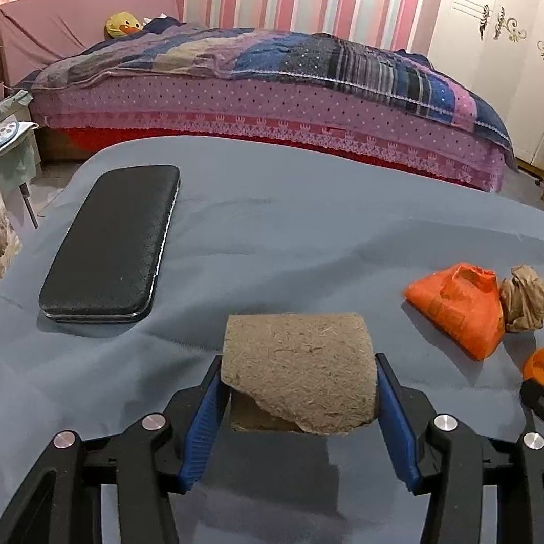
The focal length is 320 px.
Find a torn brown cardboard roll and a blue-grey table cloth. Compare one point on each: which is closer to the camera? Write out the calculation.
Torn brown cardboard roll: pixel (298, 343), depth ~ 10.8 cm
Blue-grey table cloth: pixel (298, 240), depth ~ 21.8 cm
Comparison: 10.8 < 21.8
Closer: torn brown cardboard roll
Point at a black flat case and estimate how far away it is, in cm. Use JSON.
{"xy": [109, 244], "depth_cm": 18.3}
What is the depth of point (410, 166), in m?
1.015
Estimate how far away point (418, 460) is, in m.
0.066
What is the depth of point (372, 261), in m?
0.218
